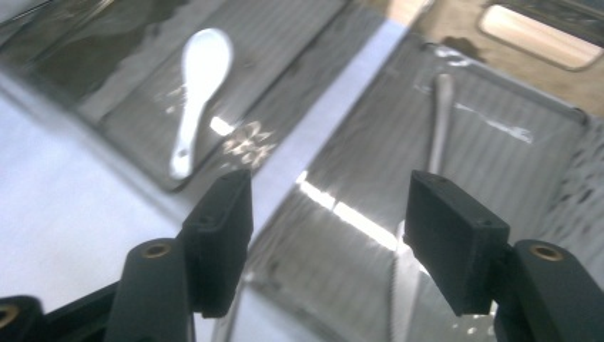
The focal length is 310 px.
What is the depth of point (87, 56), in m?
0.299
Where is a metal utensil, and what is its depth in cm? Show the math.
Pixel: (208, 47)
Endpoints: (190, 173), (211, 28)
Size in the image = sqrt((211 - 190)^2 + (173 - 28)^2) = 147 px
Actual size: about 13.0 cm
Depth = focal length * actual size / size in the image = 310 * 13.0 / 147 = 27.4 cm
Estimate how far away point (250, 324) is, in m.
0.218
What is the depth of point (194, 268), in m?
0.070
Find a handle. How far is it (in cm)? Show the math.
Pixel: (183, 153)
Endpoints: (179, 178), (193, 101)
Size in the image = sqrt((193 - 179)^2 + (178 - 101)^2) = 78 px
Actual size: about 6.7 cm
Depth = focal length * actual size / size in the image = 310 * 6.7 / 78 = 26.6 cm
